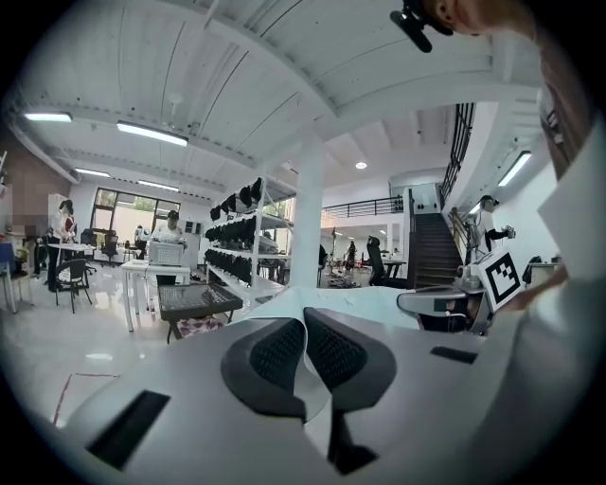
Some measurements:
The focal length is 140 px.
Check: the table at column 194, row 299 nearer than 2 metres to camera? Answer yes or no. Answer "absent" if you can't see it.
yes
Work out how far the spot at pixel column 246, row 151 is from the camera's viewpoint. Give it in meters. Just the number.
2.46
